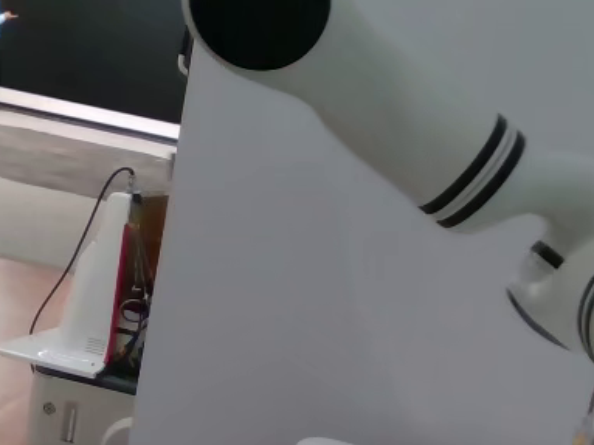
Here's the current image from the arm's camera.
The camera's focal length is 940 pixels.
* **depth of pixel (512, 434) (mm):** 736
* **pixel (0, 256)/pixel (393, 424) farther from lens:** pixel (0, 256)
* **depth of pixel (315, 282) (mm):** 758
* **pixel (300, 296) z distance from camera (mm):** 763
